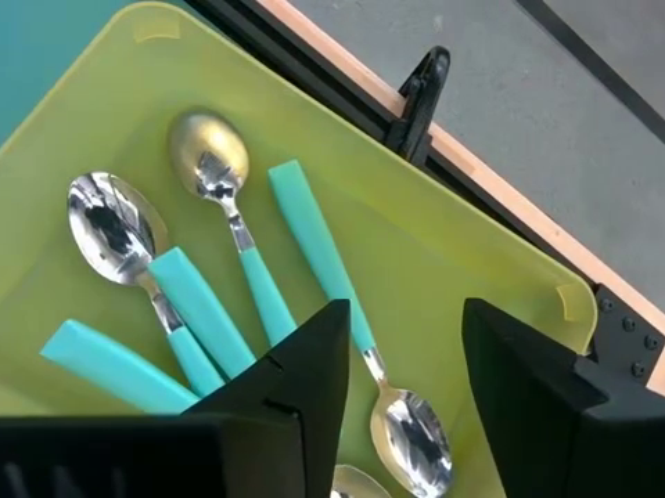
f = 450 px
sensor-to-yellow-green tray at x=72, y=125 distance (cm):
20.0
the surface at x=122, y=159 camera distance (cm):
23.8
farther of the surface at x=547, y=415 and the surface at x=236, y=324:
surface at x=236, y=324
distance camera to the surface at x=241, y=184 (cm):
23.1
